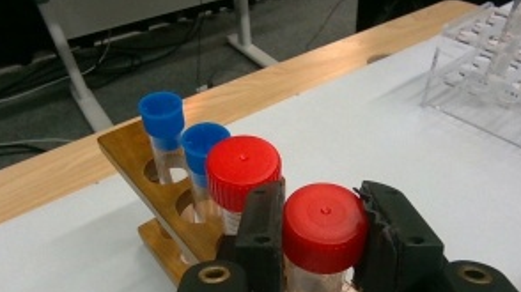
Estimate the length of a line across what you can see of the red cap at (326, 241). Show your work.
True size ≈ 2.1 cm
Endpoints: (326, 184), (326, 273)
Size in pixels = 273 - 184 = 89 px
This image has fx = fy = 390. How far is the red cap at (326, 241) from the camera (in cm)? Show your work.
Distance = focal length · true size / size in pixels = 390 · 2.1 / 89 = 9.2 cm
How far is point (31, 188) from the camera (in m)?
0.322
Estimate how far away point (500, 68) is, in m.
0.298
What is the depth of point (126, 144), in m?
0.189
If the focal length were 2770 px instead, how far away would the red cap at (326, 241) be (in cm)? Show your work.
Distance = focal length · true size / size in pixels = 2770 · 2.1 / 89 = 65.4 cm
